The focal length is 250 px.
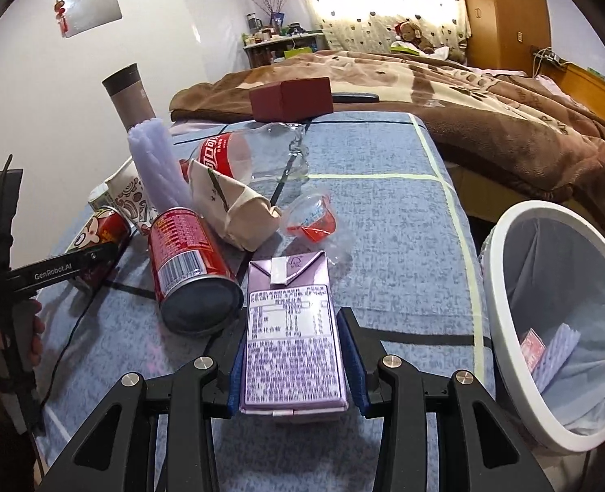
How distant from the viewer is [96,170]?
0.87 meters

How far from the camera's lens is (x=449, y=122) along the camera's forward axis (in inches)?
16.87

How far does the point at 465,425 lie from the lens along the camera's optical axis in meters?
0.04

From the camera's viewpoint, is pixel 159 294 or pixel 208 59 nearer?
pixel 159 294

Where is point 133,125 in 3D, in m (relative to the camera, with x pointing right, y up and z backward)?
(-0.310, 0.227, -0.349)

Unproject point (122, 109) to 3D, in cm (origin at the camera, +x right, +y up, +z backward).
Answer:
(-32.4, 25.3, -31.9)

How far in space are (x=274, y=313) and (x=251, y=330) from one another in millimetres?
11

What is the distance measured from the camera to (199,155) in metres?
0.22

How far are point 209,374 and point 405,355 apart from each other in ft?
0.33

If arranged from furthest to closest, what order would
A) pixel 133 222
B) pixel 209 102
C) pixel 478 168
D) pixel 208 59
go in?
1. pixel 208 59
2. pixel 209 102
3. pixel 478 168
4. pixel 133 222

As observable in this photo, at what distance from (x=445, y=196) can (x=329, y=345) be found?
17.9cm

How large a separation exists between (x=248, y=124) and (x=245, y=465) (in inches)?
17.70

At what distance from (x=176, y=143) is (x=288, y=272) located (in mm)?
451

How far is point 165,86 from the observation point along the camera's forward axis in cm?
115.1

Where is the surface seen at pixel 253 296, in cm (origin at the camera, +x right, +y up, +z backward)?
(-1.9, -2.0, -9.8)

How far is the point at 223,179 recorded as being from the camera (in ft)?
0.56

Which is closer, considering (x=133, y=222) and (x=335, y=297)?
(x=335, y=297)

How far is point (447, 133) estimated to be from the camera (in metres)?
0.43

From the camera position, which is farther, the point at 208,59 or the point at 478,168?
the point at 208,59

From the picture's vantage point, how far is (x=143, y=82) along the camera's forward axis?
985 millimetres

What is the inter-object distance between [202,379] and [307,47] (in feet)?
8.16

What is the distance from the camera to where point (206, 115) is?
1.910 ft

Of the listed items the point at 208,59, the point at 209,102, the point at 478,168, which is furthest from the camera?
the point at 208,59
